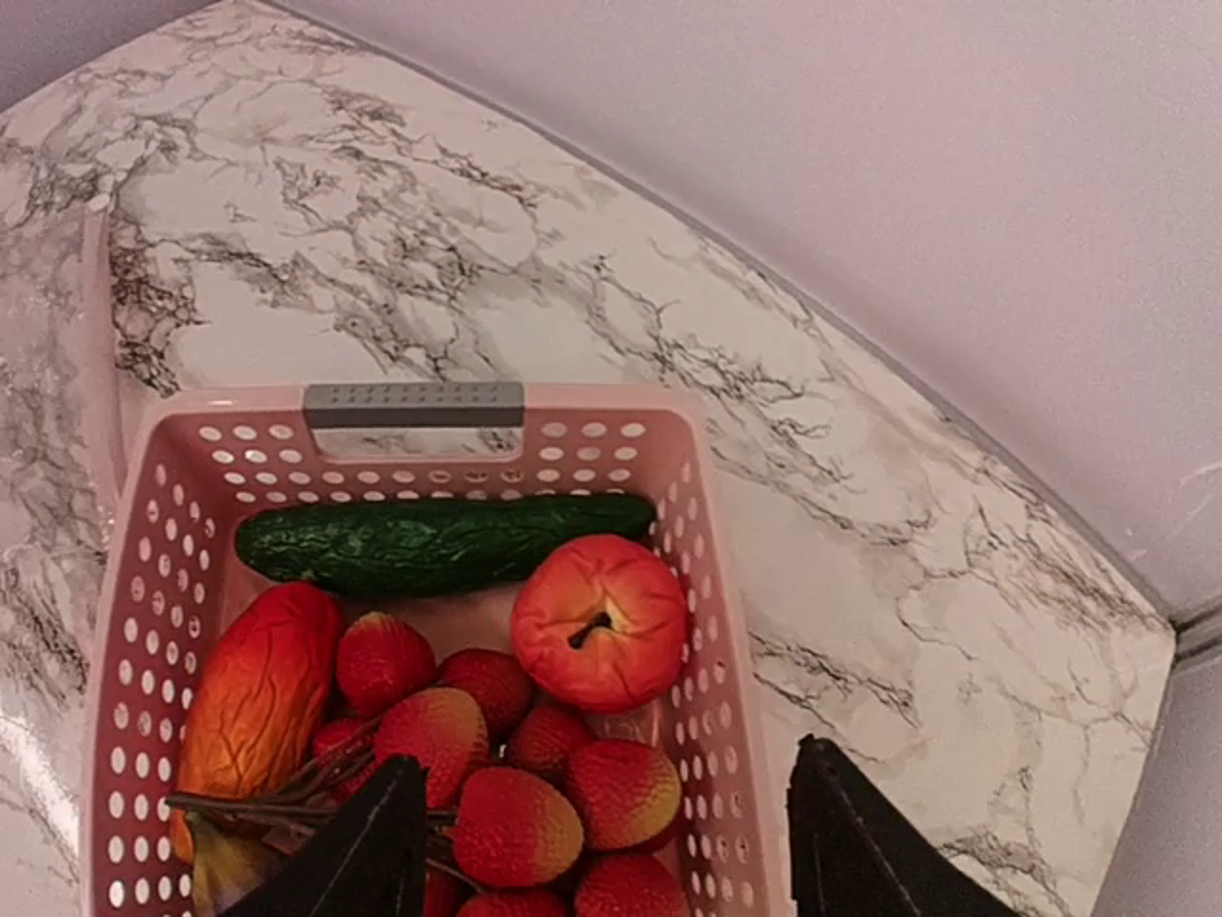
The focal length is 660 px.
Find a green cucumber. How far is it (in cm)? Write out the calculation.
Position in the image: (422, 549)
Opposite edges: (443, 498), (447, 592)
Apparent span = √((447 − 443)² + (592 − 498)²) = 94 px
Real span ≈ 3.6 cm
Distance from the camera = focal length × real span / apparent span = 660 × 3.6 / 94 = 25.3 cm
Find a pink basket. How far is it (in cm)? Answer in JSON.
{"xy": [222, 457], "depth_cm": 23.2}
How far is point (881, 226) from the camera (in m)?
0.36
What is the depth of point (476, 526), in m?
0.25
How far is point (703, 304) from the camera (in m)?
0.39
